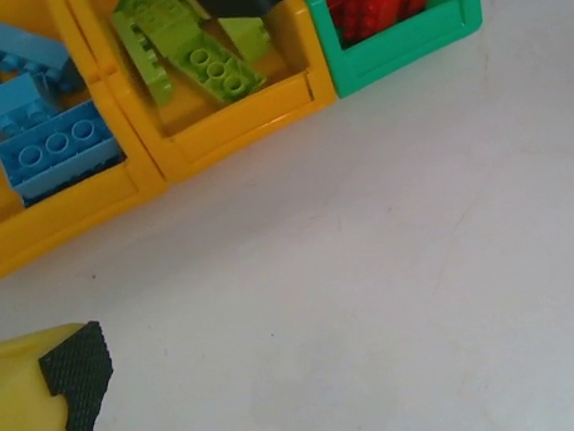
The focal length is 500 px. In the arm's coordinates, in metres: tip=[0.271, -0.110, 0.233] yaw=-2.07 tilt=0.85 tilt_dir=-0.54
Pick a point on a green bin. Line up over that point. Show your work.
Green bin: at (413, 43)
Where the gripper would land: (330, 362)
Error right in the picture ≈ 0.055 m
Error up in the picture ≈ 0.201 m
Picture right, in the arm's axes = (cos(yaw), sin(yaw)) = (cos(-2.07), sin(-2.07)) = (-0.479, -0.878)
Picture up, in the arm's axes = (-sin(yaw), cos(yaw)) = (0.878, -0.479)
Move = error right * picture right + error up * picture up = 0.055 * (-0.479, -0.878) + 0.201 * (0.878, -0.479) = (0.150, -0.145) m
Goal = tip + move = (0.271, -0.110) + (0.150, -0.145) = (0.421, -0.255) m
Length of the move = sqrt(0.150^2 + (-0.145)^2) = 0.209 m
Already lined up (within 0.02 m)? 0.209 >= 0.02, so no
